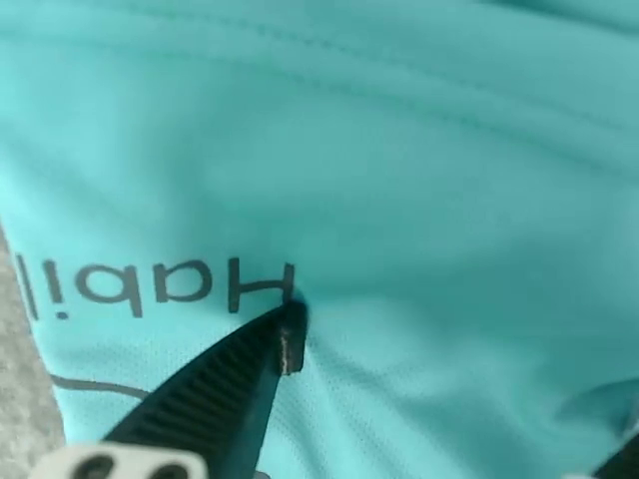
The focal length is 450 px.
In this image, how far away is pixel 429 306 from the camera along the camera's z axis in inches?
5.07

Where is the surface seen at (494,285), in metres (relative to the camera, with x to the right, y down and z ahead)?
(0.046, 0.013, 0.125)

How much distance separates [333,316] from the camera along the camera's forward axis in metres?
0.132

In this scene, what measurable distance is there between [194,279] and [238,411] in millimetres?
46

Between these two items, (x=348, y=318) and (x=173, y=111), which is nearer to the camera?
(x=173, y=111)

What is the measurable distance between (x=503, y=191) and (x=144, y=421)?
3.80 inches

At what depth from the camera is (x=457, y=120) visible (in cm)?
11.0

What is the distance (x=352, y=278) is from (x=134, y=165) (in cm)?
6.5

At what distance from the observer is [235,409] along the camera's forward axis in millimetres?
91

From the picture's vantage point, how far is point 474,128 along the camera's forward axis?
110 mm

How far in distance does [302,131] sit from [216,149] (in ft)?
0.072

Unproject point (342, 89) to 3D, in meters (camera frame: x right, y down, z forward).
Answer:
(0.003, -0.036, 0.108)

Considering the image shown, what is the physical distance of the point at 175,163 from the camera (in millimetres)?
113

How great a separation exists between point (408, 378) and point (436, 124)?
75mm

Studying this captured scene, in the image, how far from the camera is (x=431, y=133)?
0.111 metres

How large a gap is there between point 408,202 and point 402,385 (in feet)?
0.190

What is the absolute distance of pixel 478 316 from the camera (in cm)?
12.9

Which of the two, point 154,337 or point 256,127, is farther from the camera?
point 154,337

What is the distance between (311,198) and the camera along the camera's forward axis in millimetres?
117

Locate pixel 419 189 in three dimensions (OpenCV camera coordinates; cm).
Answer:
(2.3, -1.3, 11.6)
